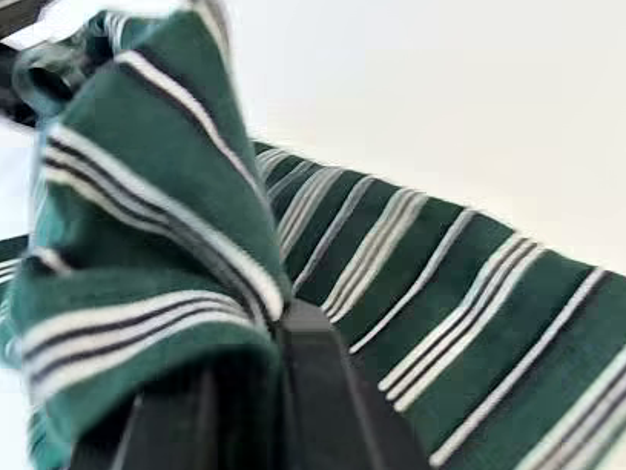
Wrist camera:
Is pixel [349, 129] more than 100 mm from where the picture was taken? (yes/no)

yes

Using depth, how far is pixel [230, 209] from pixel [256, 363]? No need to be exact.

around 27 mm

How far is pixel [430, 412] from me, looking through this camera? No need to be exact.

around 121 mm

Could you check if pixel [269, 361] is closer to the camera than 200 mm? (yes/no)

yes

